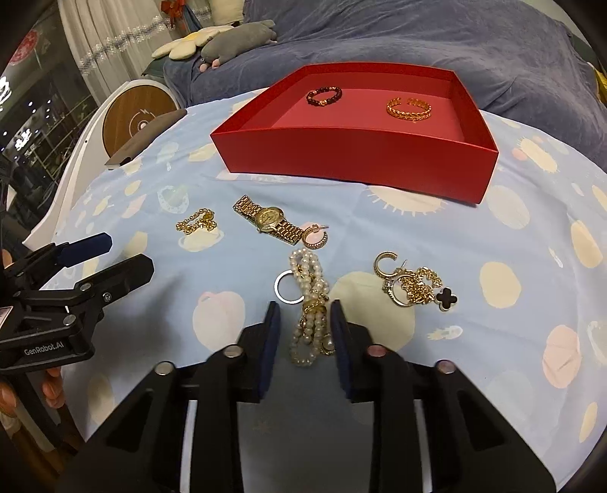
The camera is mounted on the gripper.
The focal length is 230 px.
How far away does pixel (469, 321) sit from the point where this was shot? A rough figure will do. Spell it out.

four inches

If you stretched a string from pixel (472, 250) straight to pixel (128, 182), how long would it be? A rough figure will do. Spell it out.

eighteen inches

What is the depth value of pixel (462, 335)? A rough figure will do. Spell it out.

four inches

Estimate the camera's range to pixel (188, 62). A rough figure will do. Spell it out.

thirty-three inches

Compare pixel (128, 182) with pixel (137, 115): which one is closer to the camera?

pixel (128, 182)

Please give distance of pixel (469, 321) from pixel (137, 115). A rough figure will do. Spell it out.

fifty-one inches

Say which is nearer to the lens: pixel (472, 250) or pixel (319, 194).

pixel (472, 250)

